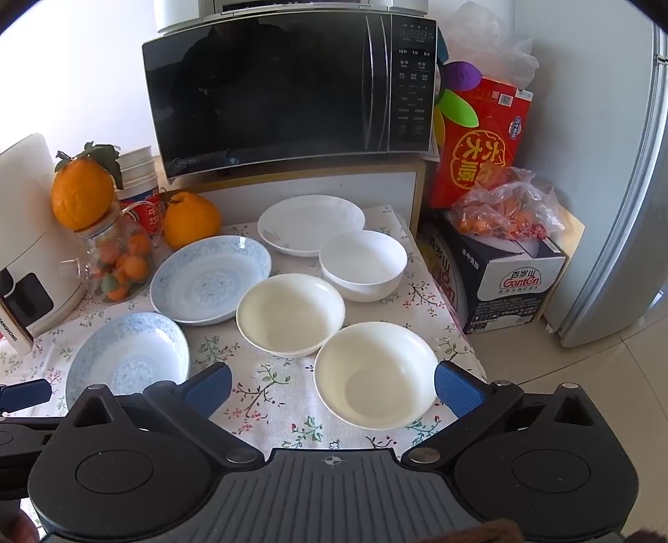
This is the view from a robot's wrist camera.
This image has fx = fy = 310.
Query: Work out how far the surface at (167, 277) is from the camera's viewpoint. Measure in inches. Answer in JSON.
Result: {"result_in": 16.5}
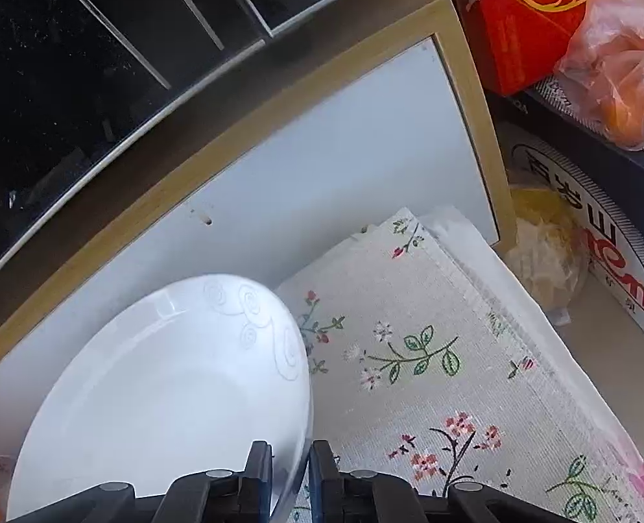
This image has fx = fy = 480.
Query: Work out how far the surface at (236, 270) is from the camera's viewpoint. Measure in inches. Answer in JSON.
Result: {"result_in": 10.3}
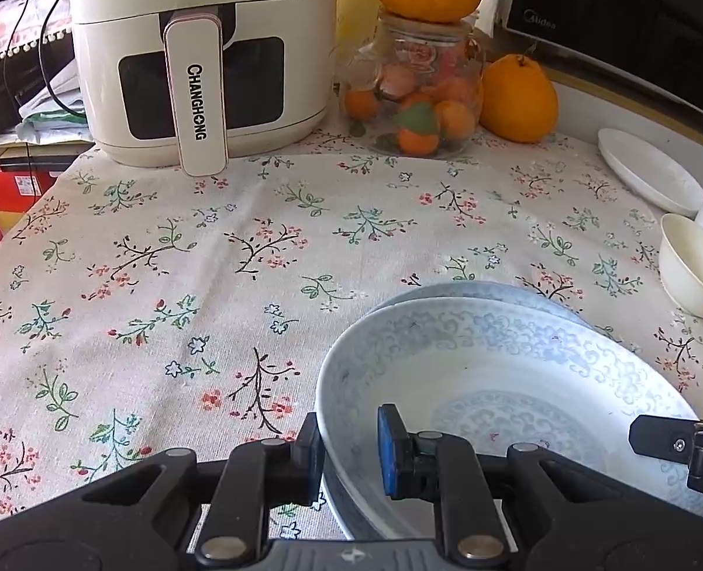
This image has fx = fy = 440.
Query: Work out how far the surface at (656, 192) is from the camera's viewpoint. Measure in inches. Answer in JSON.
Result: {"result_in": 15.6}
